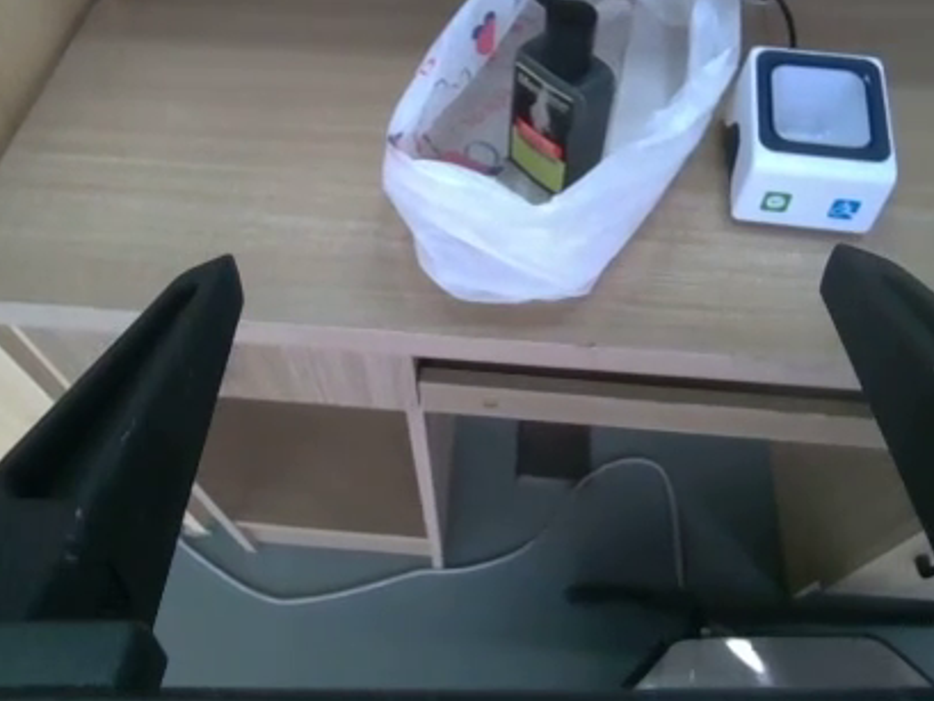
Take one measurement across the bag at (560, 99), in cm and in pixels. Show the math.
Actual size ≈ 17.1 cm
Endpoints: (451, 23), (673, 179)
Size in the image = √((673 - 451)² + (179 - 23)²) = 271 px
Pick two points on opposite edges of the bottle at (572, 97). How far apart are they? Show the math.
Actual size ≈ 6.5 cm
Endpoints: (511, 88), (611, 103)
Size in the image = √((611 - 511)² + (103 - 88)²) = 101 px
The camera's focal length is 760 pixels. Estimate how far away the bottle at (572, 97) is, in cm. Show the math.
Depth = focal length × actual size / size in the image = 760 × 6.5 / 101 = 48.9 cm
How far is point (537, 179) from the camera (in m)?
0.53
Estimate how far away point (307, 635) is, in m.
1.02
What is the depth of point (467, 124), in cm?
56.2
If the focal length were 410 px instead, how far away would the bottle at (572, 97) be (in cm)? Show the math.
Depth = focal length × actual size / size in the image = 410 × 6.5 / 101 = 26.4 cm
